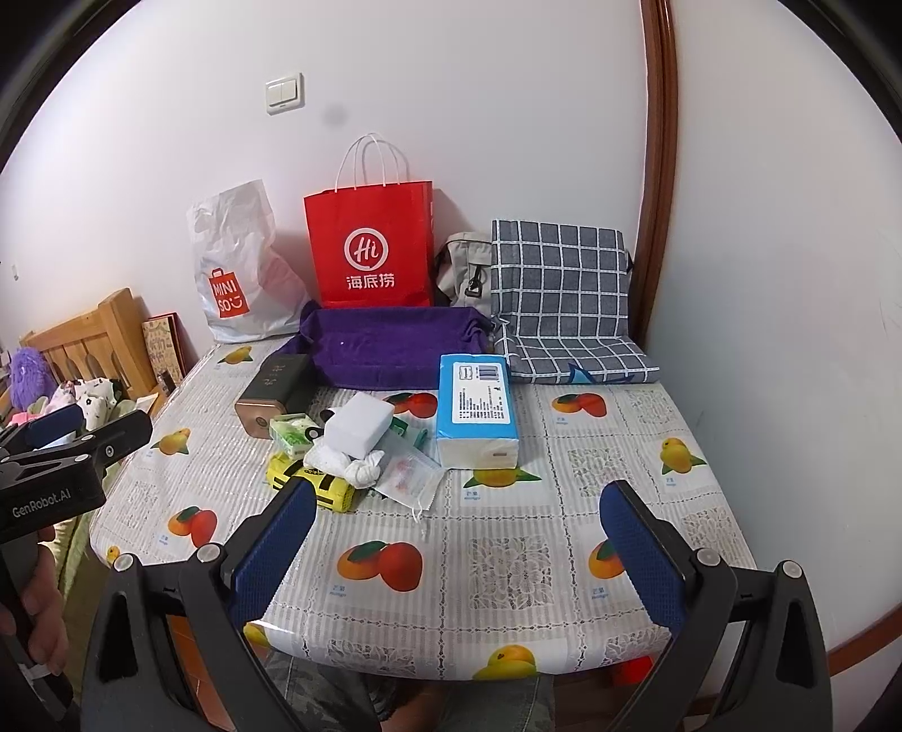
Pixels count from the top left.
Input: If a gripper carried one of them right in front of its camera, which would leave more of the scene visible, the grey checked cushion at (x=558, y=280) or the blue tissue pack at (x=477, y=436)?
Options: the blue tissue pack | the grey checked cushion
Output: the blue tissue pack
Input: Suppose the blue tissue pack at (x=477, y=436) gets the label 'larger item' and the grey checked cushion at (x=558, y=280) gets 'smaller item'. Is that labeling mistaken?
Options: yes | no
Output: yes
